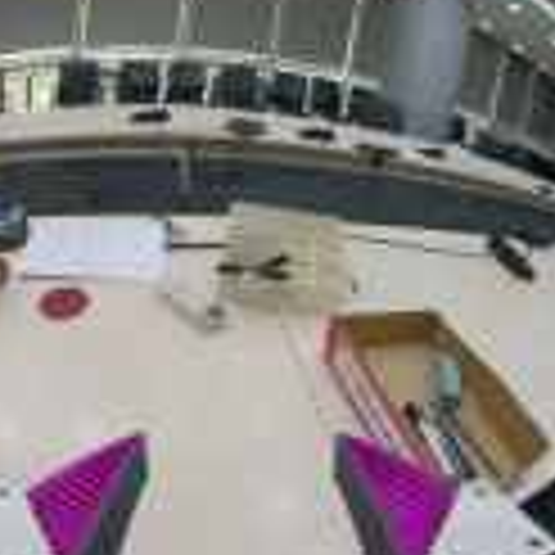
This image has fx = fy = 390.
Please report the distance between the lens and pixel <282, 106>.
520.0 centimetres
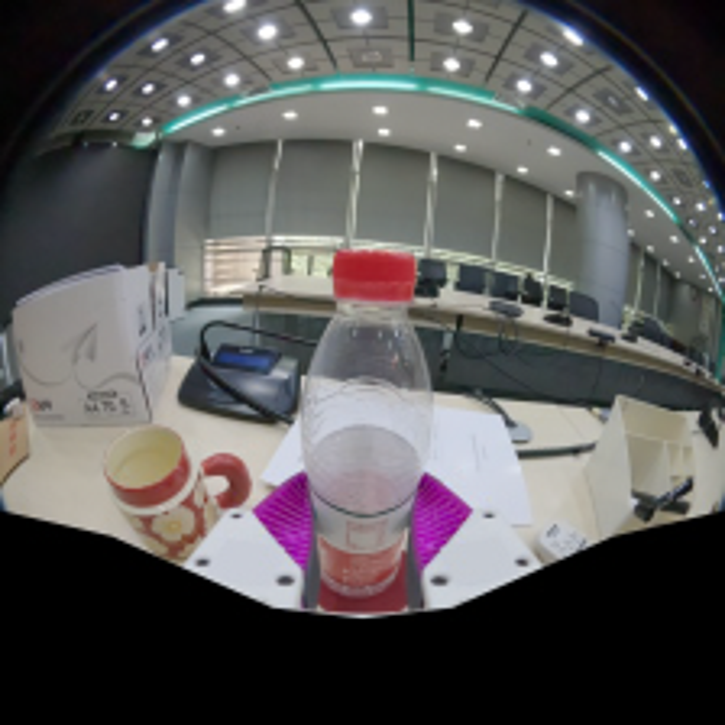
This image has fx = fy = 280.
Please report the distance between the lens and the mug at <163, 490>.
13.9 centimetres
